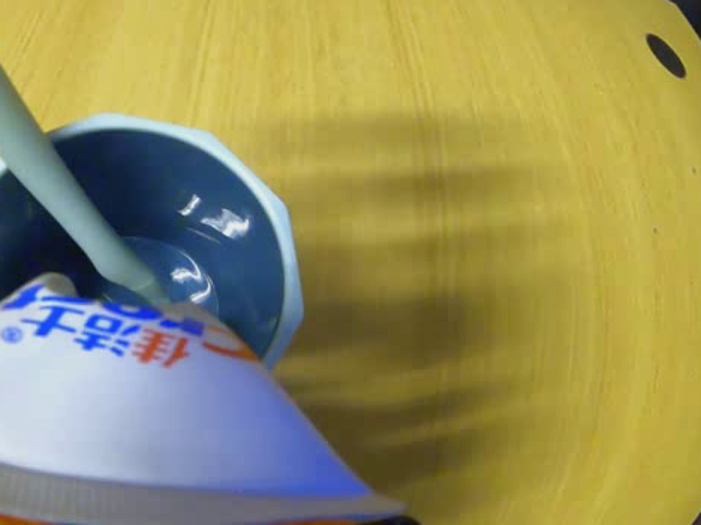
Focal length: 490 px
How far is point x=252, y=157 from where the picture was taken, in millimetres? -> 211 millimetres
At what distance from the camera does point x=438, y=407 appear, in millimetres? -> 200 millimetres
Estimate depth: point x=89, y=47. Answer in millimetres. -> 209 millimetres
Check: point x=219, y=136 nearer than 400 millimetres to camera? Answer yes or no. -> yes
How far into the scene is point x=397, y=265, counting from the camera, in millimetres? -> 211 millimetres
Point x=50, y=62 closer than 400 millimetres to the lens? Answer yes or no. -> yes
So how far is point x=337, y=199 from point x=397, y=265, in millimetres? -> 42 millimetres
